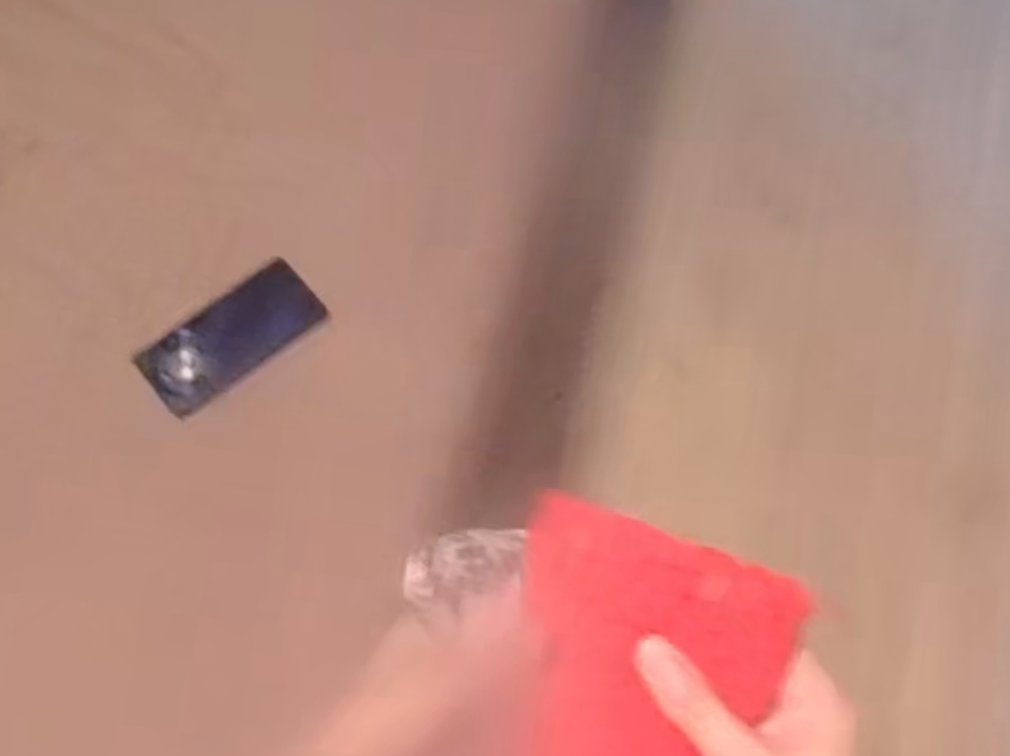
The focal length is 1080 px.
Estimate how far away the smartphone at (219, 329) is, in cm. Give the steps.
Edge pixels: (153, 392), (307, 284)
Actual span parallel to the image plane ≈ 16.8 cm
Span in the image = √((307 − 153)² + (392 − 284)²) = 188 px
Distance from the camera = focal length × actual span ÷ span in the image = 1080 × 16.8 ÷ 188 = 96.5 cm
